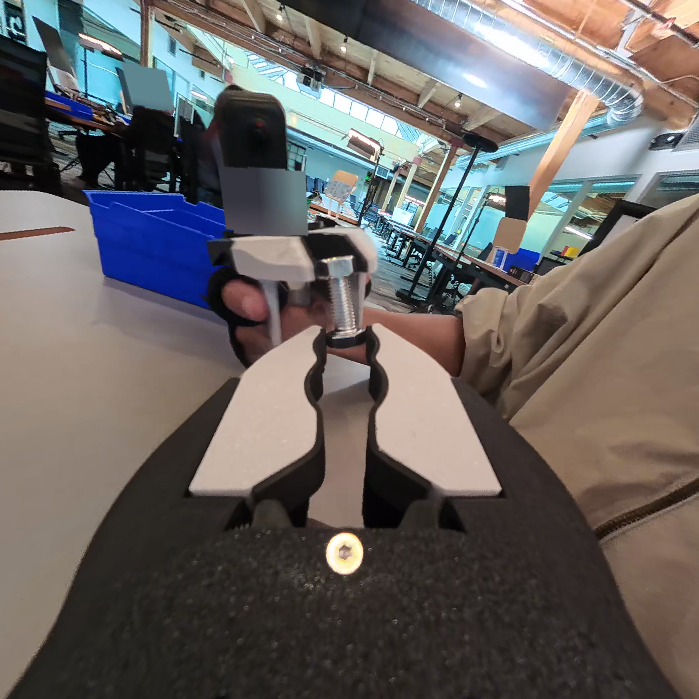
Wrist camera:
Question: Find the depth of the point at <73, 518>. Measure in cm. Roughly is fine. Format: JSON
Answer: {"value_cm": 16}

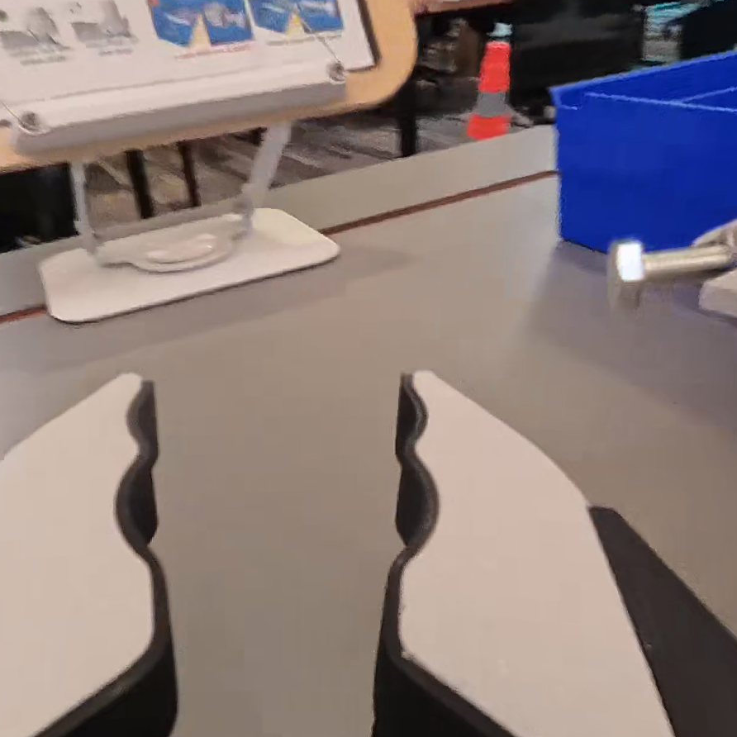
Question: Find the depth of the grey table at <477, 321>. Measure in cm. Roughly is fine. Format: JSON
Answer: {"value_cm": 42}

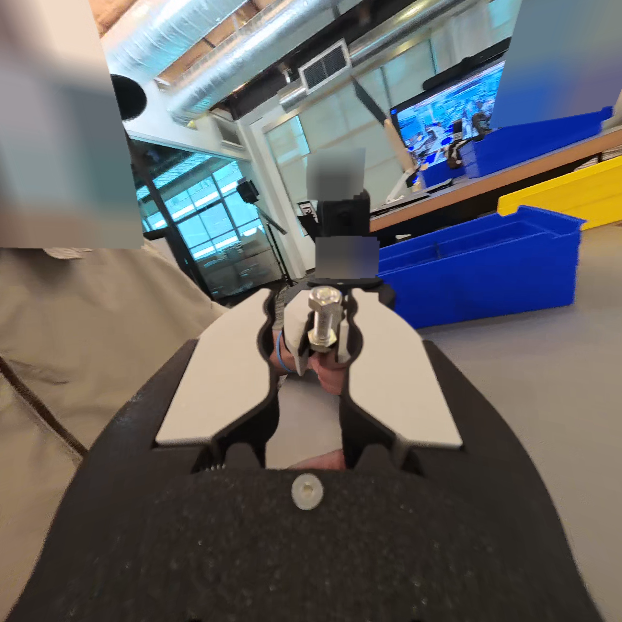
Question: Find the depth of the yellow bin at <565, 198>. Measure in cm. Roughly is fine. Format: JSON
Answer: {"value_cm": 50}

